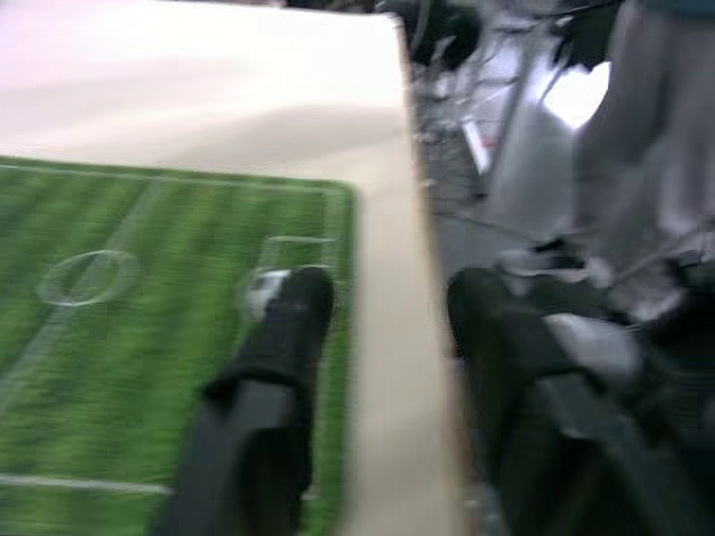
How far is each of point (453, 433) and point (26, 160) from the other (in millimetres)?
317

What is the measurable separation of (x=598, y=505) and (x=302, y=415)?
5.1cm

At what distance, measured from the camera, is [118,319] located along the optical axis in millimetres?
184

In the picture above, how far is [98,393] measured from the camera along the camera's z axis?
0.514ft

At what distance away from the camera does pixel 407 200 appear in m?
0.26

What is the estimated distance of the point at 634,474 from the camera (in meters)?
0.06

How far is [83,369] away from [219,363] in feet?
0.17

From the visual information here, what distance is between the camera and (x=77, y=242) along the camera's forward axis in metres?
0.22

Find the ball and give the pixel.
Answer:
(263,289)

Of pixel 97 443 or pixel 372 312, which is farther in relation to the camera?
pixel 372 312

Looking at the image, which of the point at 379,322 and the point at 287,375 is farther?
the point at 379,322

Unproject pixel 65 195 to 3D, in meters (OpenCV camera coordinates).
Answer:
(-0.172, -0.043, 0.256)

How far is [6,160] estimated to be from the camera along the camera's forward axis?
29.0 cm

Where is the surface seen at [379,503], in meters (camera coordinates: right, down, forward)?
(0.007, 0.070, 0.131)

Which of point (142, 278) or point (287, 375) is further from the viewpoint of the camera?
point (142, 278)

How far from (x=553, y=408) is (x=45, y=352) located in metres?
0.18

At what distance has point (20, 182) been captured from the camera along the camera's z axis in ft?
0.88

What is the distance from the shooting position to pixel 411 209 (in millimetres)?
255
